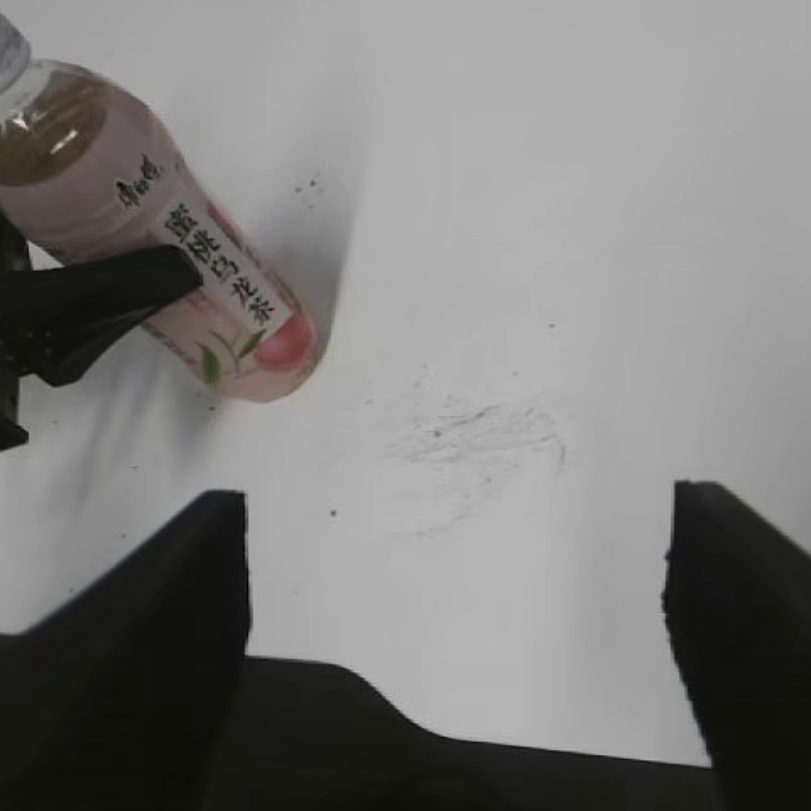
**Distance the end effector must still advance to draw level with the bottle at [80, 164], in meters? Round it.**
0.19 m

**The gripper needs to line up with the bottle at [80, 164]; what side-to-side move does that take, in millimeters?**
left 124 mm

